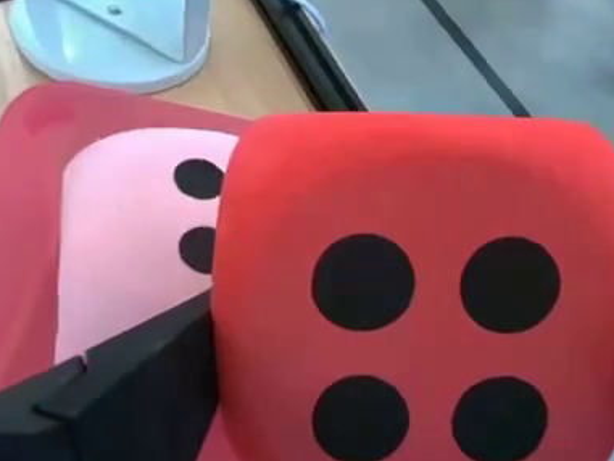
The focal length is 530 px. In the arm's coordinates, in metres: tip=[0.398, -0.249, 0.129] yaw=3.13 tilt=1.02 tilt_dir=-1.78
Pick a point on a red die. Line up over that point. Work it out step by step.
Red die: at (432, 271)
Spot straight below the gripper: (431, 311)
Gap right in the picture ≈ -0.007 m
Gap up in the picture ≈ -0.001 m
Picture right, in the arm's axes = (cos(yaw), sin(yaw)) = (cos(3.13), sin(3.13)) = (-1.000, 0.012)
Picture up, in the arm's axes = (-sin(yaw), cos(yaw)) = (-0.012, -1.000)
Move = gap right × picture right + gap up × picture up = -0.007 × (-1.000, 0.012) + (-0.001) × (-0.012, -1.000) = (0.007, 0.001) m
New position = tip + move = (0.398, -0.249) + (0.007, 0.001) = (0.405, -0.248) m
Length of the move = √(0.007² + 0.001²) = 0.007 m
Lined up before moving (within 0.02 m)? 0.007 < 0.02, so yes
